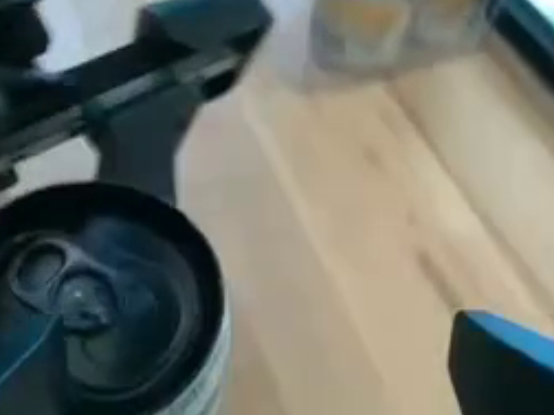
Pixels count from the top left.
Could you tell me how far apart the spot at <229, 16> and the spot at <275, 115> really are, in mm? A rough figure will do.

209 mm

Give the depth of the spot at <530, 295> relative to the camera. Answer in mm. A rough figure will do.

357 mm

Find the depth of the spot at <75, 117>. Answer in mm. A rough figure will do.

191 mm

